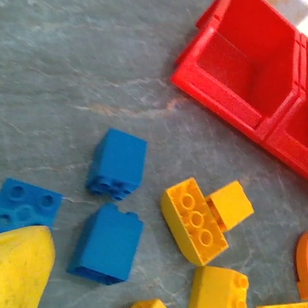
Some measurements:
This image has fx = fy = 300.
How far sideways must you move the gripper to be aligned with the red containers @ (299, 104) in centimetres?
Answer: 10.7 centimeters right.
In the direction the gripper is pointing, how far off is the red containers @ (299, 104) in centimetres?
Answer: 23.4 centimeters.
